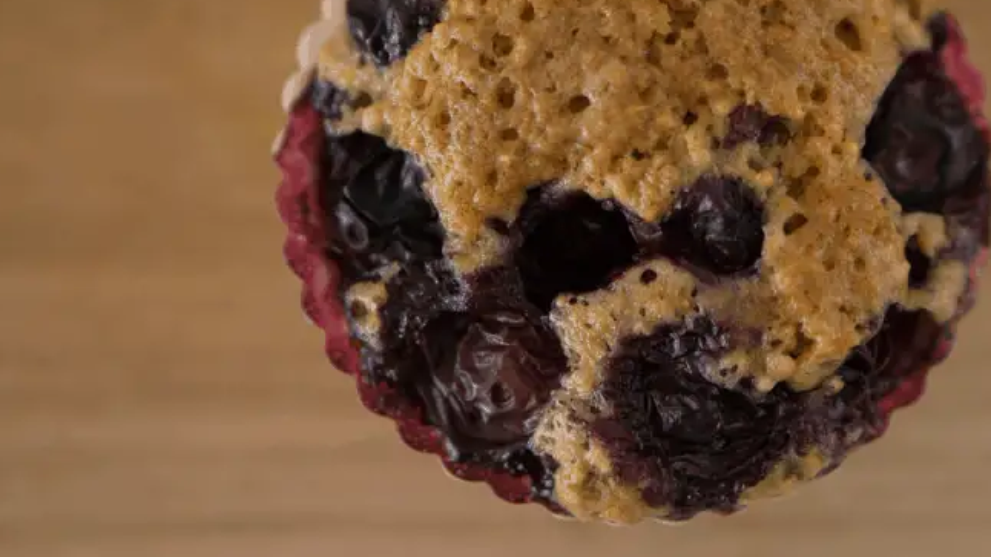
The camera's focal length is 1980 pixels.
straight-line distance the blueberry muffin at [634, 175] to the red silicone baking cup at [312, 149] = 35 mm
camera range to the blueberry muffin at [634, 175] = 185 mm
